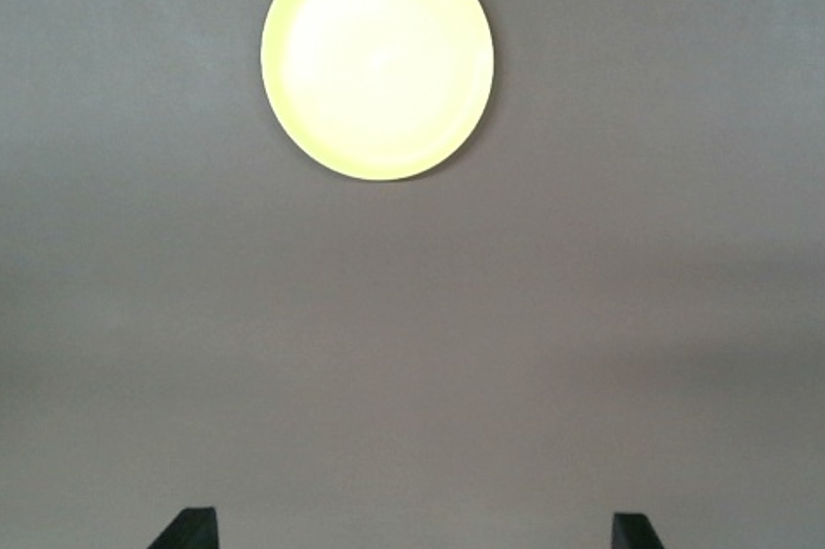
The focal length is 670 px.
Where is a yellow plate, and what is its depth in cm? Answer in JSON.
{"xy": [377, 57], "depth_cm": 53.7}
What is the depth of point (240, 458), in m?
0.636
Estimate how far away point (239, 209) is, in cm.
57.7
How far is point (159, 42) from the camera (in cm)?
54.4
